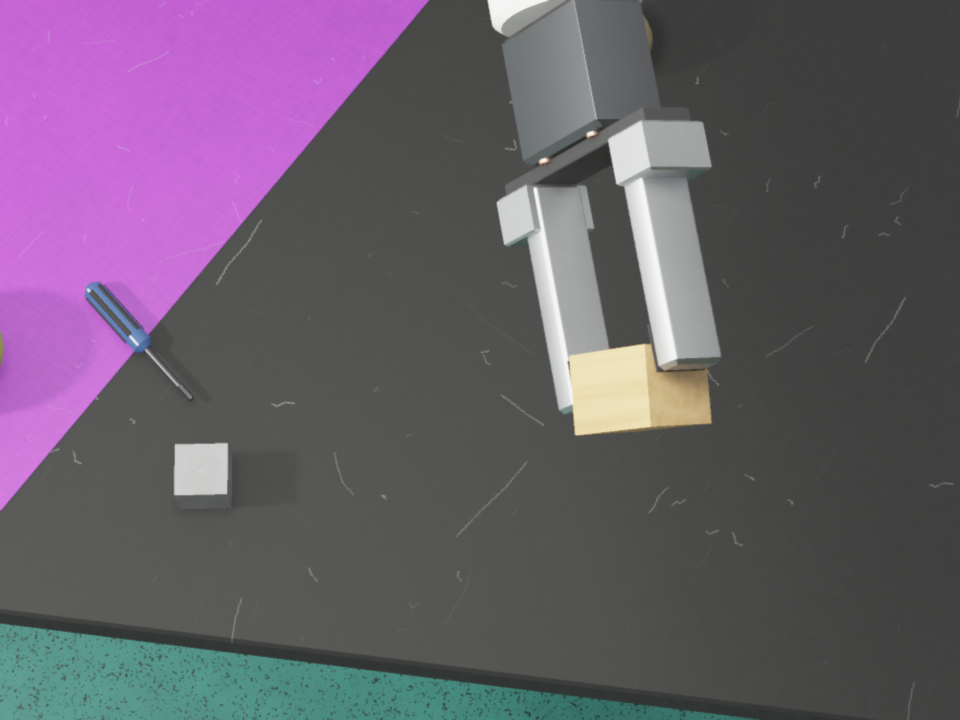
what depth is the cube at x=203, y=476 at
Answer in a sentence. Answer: I'd say 149 centimetres.
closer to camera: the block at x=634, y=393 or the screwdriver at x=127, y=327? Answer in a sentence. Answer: The block is nearer the lens.
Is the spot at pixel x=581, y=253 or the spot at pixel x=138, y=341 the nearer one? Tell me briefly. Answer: Looks like the spot at pixel x=581, y=253.
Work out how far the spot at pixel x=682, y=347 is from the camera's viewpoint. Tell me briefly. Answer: Estimated at 112 centimetres.
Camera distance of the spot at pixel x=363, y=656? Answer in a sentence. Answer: It's roughly 149 centimetres from the lens.
